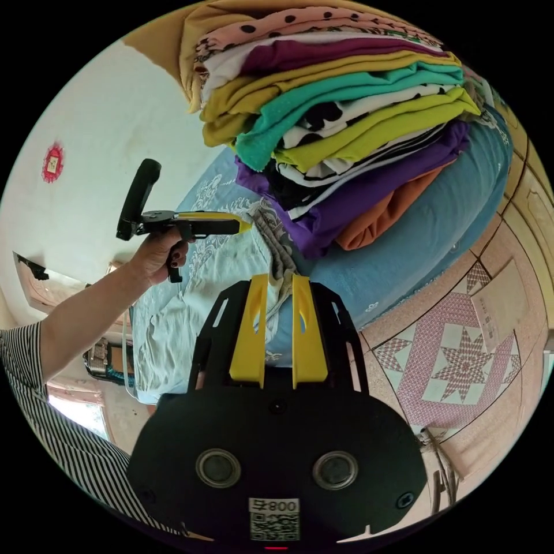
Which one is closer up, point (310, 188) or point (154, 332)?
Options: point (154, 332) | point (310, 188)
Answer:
point (310, 188)
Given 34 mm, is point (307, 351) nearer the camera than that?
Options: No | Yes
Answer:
No
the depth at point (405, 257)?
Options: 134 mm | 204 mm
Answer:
204 mm
